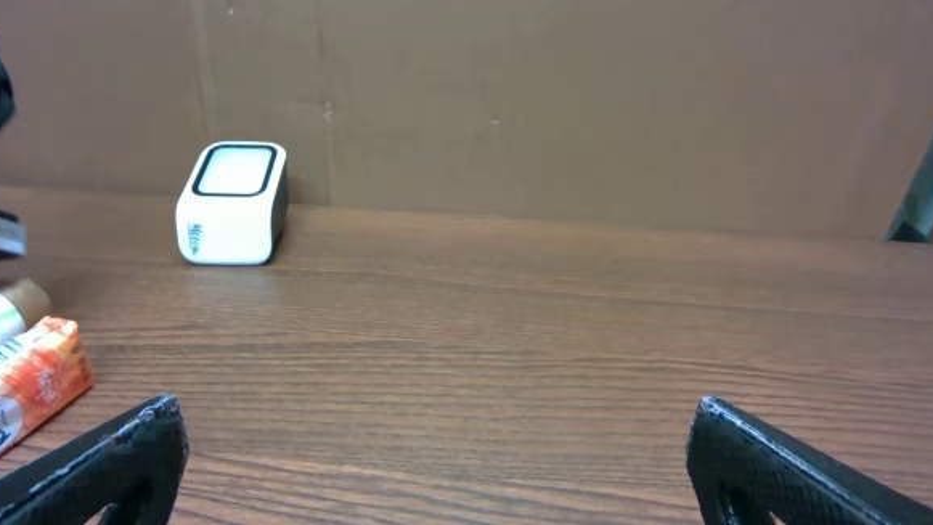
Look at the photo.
### How far is the orange packet located at column 5, row 390 in front of your fingers, counting only the direction they point?
15.5 cm.

### Please report the left/right offset of the orange packet located at column 5, row 390 from the gripper.
Left 24.4 cm.

